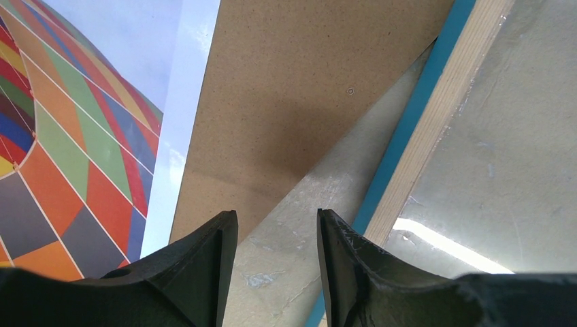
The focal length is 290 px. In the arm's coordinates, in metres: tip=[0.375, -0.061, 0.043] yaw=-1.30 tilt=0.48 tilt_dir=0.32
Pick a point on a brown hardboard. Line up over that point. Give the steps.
Brown hardboard: at (309, 57)
Where the gripper would land: (280, 193)
Error right in the image ≈ 0.015 m
Error up in the image ≈ 0.075 m
Image right, in the arm's axes = (cos(yaw), sin(yaw)) = (cos(-1.30), sin(-1.30)) = (0.267, -0.964)
Image up, in the arm's axes = (-sin(yaw), cos(yaw)) = (0.964, 0.267)
Move = error right * image right + error up * image up = 0.015 * (0.267, -0.964) + 0.075 * (0.964, 0.267) = (0.076, 0.006) m
Goal = tip + move = (0.375, -0.061) + (0.076, 0.006) = (0.451, -0.055) m
Length of the move = sqrt(0.076^2 + 0.006^2) = 0.076 m
Already lined up (within 0.02 m)? 0.076 >= 0.02, so no
